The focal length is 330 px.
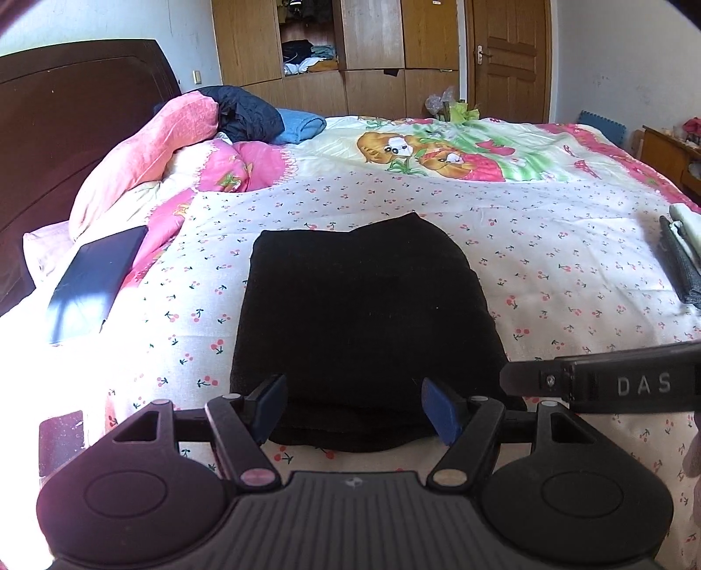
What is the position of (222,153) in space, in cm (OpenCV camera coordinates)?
(-31.6, -36.8, 69.3)

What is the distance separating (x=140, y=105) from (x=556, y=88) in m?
3.241

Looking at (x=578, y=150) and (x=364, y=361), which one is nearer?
(x=364, y=361)

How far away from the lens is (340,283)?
0.253m

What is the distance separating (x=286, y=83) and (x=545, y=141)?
1750 millimetres

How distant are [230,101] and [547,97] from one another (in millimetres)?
2949

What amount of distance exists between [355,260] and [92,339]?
31.0 cm

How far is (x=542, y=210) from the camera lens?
46.8 centimetres

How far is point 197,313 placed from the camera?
30.8 cm

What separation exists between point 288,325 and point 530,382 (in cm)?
16.0

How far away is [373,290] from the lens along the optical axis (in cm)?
24.6

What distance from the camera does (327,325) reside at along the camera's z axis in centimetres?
22.3

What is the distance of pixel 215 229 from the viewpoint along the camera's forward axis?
1.463 ft

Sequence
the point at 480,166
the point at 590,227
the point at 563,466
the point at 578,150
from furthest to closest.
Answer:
the point at 578,150, the point at 480,166, the point at 590,227, the point at 563,466

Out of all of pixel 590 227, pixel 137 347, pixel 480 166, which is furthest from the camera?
pixel 480 166

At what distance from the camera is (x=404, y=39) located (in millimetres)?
1593

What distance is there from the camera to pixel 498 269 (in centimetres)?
33.1

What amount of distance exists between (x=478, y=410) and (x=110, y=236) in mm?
593

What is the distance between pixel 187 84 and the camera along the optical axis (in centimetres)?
131.4

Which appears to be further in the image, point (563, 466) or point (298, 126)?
point (298, 126)

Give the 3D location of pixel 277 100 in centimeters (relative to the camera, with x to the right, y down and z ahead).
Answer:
(-50.6, -140.0, 189.1)

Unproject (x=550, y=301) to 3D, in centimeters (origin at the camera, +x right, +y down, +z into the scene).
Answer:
(20.0, -0.2, 28.4)

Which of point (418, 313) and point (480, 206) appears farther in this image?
point (480, 206)
